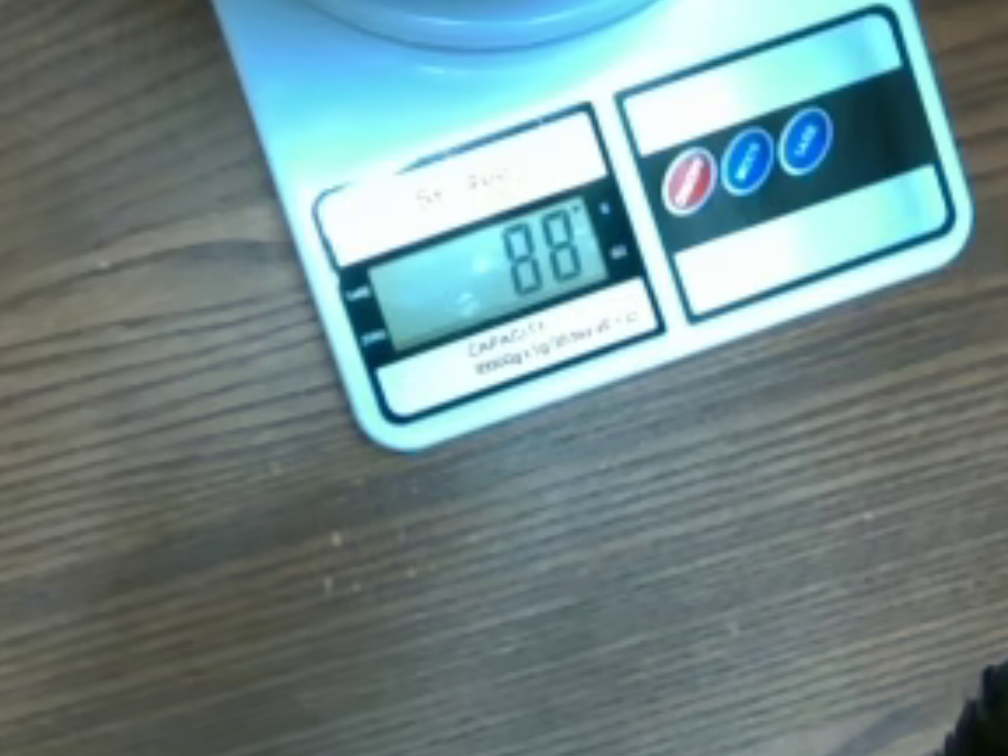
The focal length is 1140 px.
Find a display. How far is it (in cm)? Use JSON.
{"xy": [505, 267], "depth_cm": 26.1}
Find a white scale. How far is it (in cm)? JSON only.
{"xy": [621, 190], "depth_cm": 26.1}
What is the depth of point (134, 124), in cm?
28.1
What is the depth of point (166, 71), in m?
0.28
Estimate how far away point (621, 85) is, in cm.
25.9
